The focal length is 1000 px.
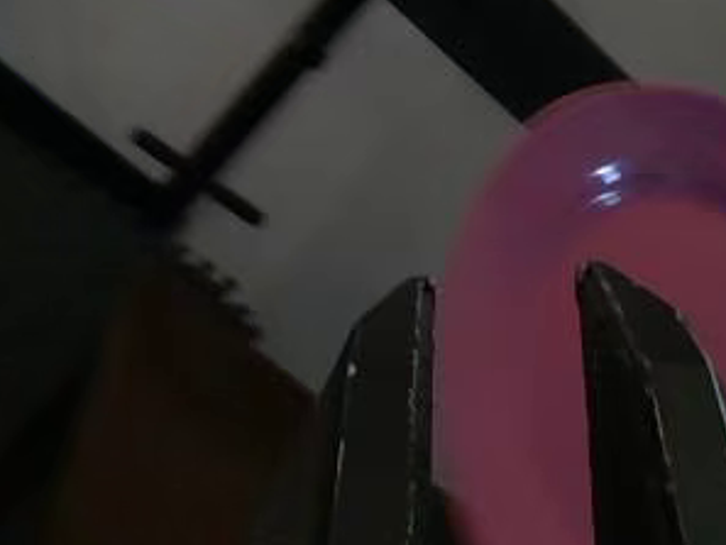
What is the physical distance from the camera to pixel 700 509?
0.244 ft

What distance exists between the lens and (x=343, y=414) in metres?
0.087

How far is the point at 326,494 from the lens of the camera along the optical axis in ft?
0.259

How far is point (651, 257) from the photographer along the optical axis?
280mm

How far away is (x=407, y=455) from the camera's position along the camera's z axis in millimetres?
82

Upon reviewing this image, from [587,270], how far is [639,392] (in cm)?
2.2

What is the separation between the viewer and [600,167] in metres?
0.272

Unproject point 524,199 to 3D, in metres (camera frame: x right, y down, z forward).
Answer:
(0.041, -0.019, 0.251)

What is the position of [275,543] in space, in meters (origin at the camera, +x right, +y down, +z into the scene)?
(-0.006, 0.020, 0.078)

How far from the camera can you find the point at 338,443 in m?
0.083

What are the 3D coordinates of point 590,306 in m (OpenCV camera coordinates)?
(0.023, 0.003, 0.102)

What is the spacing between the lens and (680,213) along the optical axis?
290 millimetres

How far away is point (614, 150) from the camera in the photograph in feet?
0.902
